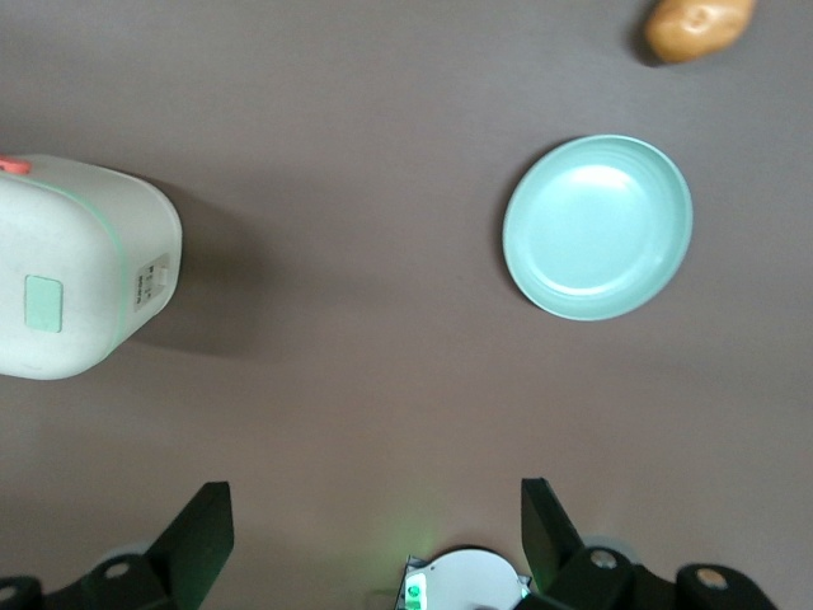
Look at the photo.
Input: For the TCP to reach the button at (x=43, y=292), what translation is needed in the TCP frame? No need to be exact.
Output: Left 27 cm, up 4 cm, forward 22 cm
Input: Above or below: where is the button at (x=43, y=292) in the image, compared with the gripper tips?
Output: Above
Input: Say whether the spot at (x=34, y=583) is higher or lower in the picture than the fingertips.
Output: Lower
